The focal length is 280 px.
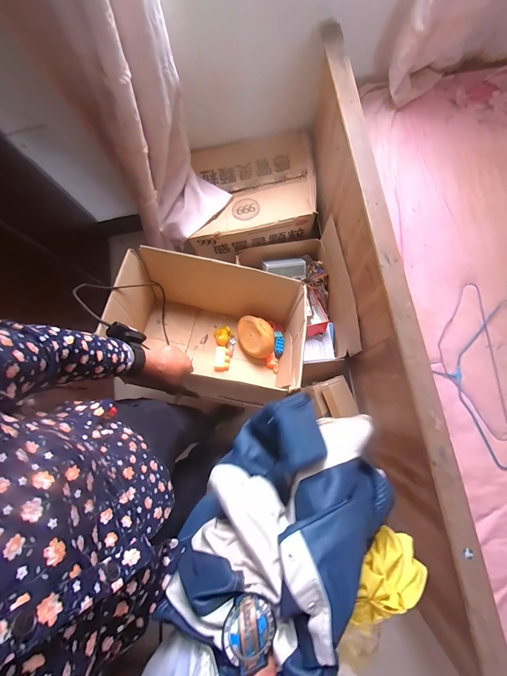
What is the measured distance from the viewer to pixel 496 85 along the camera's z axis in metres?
0.900

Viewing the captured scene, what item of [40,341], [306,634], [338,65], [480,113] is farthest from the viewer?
[480,113]

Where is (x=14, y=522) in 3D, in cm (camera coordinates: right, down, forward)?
(-16.4, 12.6, 19.5)

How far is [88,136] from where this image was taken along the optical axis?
116.9 centimetres

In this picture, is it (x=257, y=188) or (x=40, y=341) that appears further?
(x=257, y=188)

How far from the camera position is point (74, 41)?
0.754 m

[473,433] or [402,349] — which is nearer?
[402,349]

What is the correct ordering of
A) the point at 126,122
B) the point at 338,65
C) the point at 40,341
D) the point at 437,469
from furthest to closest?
the point at 338,65 > the point at 126,122 > the point at 437,469 > the point at 40,341

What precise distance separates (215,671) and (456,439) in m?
0.676

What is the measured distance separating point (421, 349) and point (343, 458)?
1.002 feet

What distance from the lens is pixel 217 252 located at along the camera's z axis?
1147 millimetres

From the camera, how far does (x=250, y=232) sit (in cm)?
104.6

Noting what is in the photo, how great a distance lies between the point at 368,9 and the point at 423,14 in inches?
8.22

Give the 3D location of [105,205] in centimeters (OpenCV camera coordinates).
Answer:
(-80.7, -72.9, 153.2)

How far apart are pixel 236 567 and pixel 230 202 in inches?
43.52

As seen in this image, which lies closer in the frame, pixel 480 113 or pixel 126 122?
pixel 126 122

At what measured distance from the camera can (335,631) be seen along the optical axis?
272 mm

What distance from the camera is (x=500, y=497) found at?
65.6 cm

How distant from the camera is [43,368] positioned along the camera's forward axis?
342mm

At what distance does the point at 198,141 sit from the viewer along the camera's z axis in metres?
1.228

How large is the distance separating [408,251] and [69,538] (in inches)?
36.09

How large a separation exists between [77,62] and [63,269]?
90.9cm

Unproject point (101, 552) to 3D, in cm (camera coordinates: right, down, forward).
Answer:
(-14.0, 19.7, 26.1)
